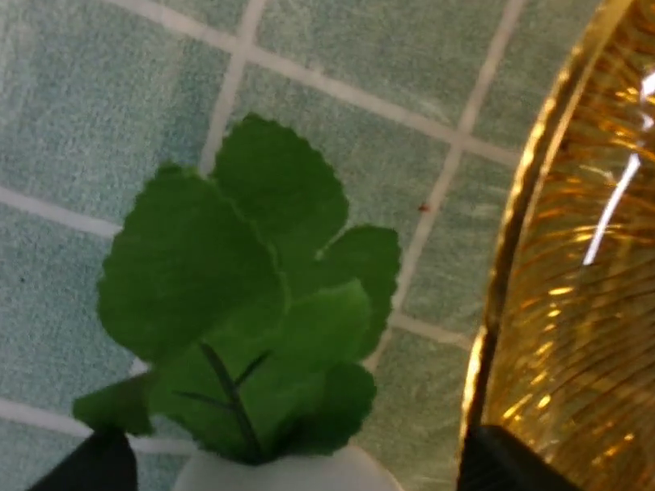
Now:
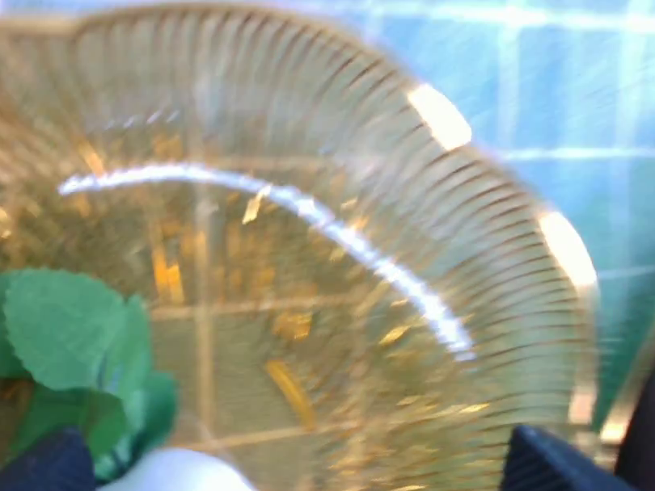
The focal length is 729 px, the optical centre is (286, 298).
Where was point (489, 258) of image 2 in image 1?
out of view
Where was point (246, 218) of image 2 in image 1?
out of view
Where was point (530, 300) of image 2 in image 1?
out of view
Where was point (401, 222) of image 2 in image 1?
out of view
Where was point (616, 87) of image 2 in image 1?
out of view
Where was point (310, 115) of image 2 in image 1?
out of view
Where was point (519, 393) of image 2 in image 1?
out of view
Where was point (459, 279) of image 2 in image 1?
out of view
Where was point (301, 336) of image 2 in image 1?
out of view
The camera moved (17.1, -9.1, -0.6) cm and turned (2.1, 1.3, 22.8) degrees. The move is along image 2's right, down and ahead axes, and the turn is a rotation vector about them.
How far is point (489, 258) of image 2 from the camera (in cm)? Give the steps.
In image 1: out of view, so can't triangulate
Depth ~ 20.1 cm
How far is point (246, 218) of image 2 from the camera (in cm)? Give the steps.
In image 1: out of view, so can't triangulate
Depth ~ 19.3 cm
